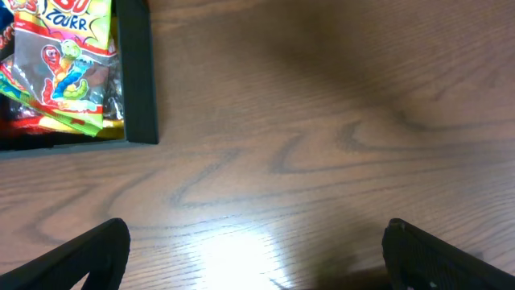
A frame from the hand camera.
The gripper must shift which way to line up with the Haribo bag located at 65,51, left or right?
The Haribo bag located at 65,51? left.
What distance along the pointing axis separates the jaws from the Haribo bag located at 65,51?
The Haribo bag located at 65,51 is 8 inches ahead.
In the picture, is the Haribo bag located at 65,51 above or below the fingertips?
In the picture, the Haribo bag located at 65,51 is above the fingertips.
